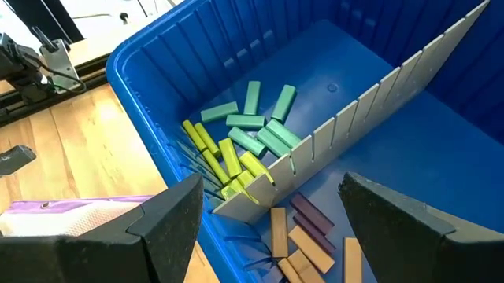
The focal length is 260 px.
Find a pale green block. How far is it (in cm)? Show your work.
Pixel: (217, 112)
Edges: (201, 117), (237, 107)
Size in pixels = sqrt((237 - 201)**2 + (117 - 107)**2) = 37 px
Actual size ~ 7.4 cm
Depth = focal length * actual size / size in pixels = 260 * 7.4 / 37 = 52.0 cm
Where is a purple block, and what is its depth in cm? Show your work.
Pixel: (302, 204)
Edges: (294, 197), (329, 230)
Size in pixels = sqrt((329 - 294)**2 + (230 - 197)**2) = 48 px
Actual size ~ 7.3 cm
Depth = focal length * actual size / size in pixels = 260 * 7.3 / 48 = 39.5 cm
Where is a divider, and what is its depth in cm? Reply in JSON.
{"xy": [403, 83], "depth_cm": 33.3}
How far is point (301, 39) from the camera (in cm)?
54.0
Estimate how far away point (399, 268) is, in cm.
7.2
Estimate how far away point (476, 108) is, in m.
0.39
